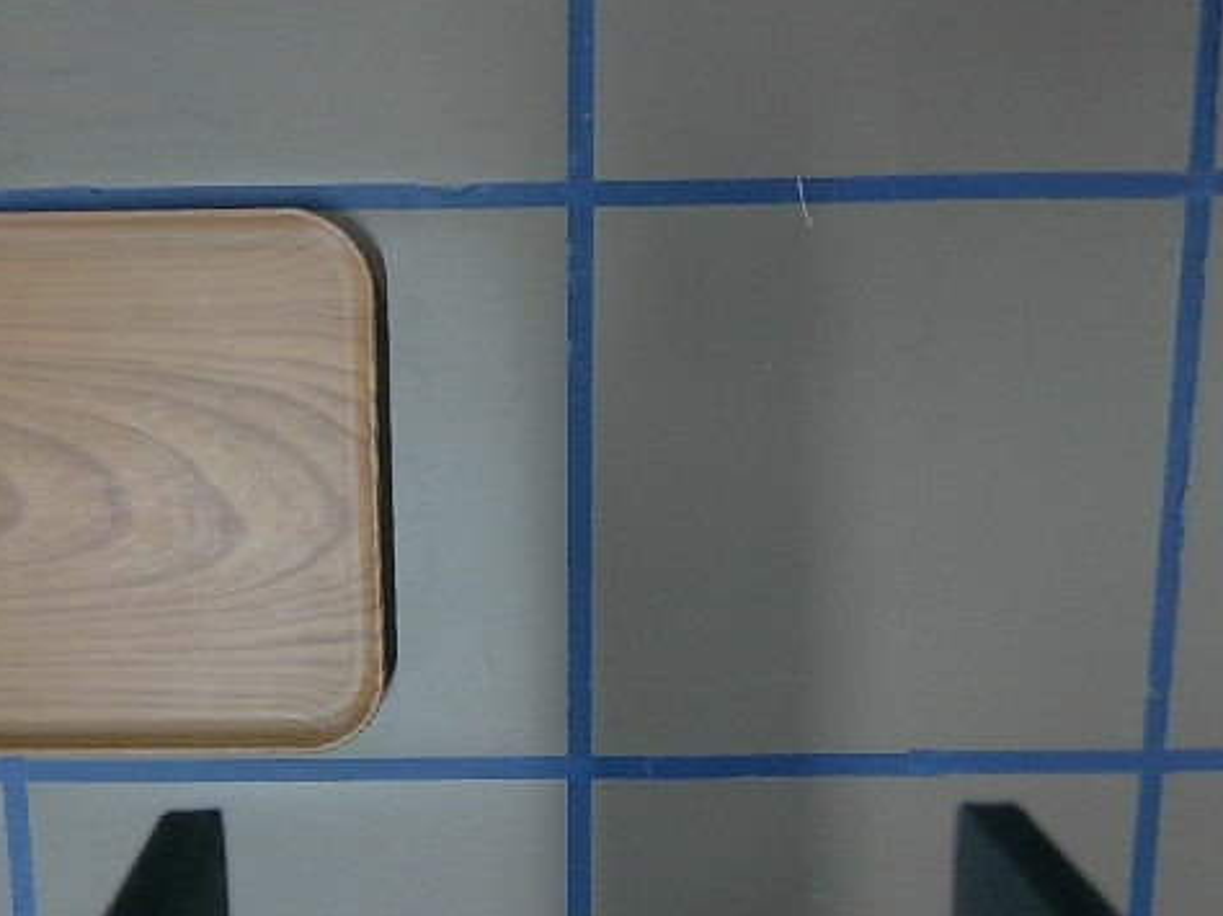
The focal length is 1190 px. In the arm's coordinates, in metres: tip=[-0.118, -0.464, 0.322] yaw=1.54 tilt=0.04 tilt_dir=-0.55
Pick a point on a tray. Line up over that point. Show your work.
Tray: at (21, 481)
Where the gripper would land: (538, 430)
Offset right in the picture ≈ -0.213 m
Offset up in the picture ≈ -0.021 m
Picture right, in the arm's axes = (cos(yaw), sin(yaw)) = (cos(1.54), sin(1.54)) = (0.031, 1.000)
Picture up, in the arm's axes = (-sin(yaw), cos(yaw)) = (-1.000, 0.031)
Move = offset right × picture right + offset up × picture up = -0.213 × (0.031, 1.000) + (-0.021) × (-1.000, 0.031) = (0.014, -0.214) m
Target = tip + move = (-0.118, -0.464) + (0.014, -0.214) = (-0.104, -0.678) m
Length of the move = √(0.014² + (-0.214)²) = 0.214 m
Lined up before the move (within 0.02 m)? 0.214 ≥ 0.02, so no
